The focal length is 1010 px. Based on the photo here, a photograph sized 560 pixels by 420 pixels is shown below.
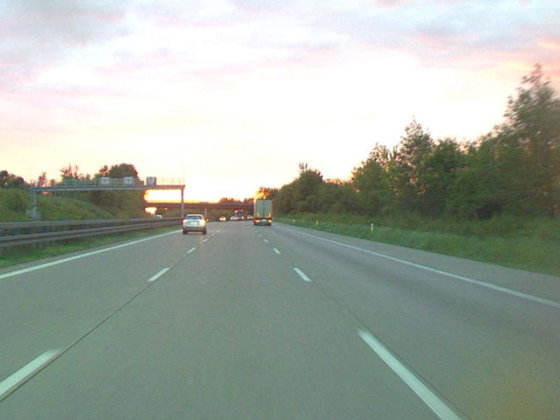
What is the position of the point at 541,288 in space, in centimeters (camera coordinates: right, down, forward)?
(563, 161, 2182)

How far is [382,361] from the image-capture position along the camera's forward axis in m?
10.8

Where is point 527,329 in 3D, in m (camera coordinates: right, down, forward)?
(3.41, 1.57, 13.86)

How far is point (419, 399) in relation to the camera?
851cm

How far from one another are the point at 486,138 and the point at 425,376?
63.5 metres

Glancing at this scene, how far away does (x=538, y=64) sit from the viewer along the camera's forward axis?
2279 inches

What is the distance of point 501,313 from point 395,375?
685cm

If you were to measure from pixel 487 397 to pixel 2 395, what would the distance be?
4.12 metres

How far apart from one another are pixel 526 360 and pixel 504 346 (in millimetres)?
1068

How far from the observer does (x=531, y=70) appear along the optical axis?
189 ft

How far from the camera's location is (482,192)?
210ft

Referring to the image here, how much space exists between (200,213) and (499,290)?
5709 cm

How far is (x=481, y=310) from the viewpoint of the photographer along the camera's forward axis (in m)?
16.7

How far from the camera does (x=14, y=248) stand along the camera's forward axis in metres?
34.0

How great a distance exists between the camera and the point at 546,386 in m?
9.18

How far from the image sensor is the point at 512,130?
186 feet

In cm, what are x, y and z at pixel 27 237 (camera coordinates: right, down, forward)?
(-862, 90, 3418)
